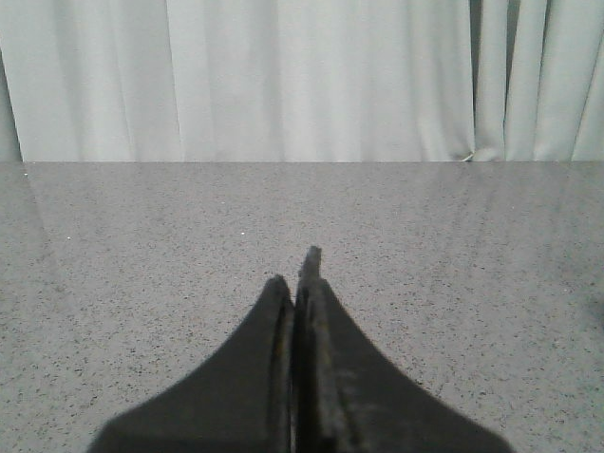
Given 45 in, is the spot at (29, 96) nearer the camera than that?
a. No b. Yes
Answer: b. Yes
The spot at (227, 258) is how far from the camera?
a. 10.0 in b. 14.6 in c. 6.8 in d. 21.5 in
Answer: d. 21.5 in
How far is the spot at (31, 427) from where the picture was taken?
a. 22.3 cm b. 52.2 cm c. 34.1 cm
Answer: c. 34.1 cm
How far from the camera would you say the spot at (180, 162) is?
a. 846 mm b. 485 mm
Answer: a. 846 mm
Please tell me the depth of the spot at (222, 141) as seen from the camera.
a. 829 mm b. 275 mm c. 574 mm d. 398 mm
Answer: a. 829 mm
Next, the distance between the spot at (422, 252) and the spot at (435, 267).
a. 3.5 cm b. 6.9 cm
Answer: a. 3.5 cm
